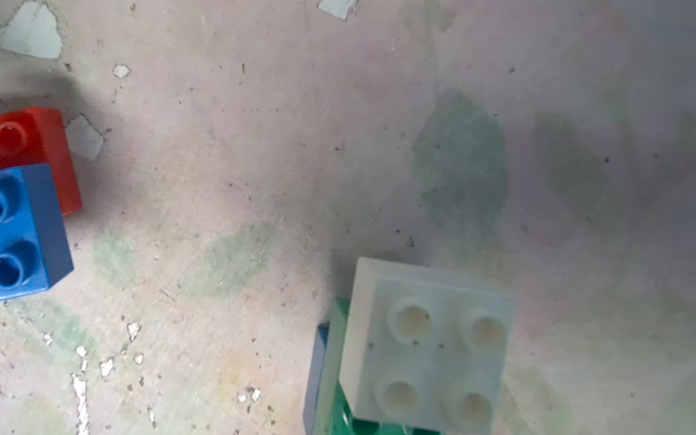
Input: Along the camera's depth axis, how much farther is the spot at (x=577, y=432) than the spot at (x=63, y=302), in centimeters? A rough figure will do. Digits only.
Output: 5
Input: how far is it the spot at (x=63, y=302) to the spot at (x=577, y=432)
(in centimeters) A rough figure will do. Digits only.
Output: 18
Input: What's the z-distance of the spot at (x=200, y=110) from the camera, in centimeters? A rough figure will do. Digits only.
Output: 16
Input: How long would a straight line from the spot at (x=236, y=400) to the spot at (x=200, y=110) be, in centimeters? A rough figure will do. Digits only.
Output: 10
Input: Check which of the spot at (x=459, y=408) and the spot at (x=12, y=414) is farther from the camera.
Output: spot at (x=12, y=414)
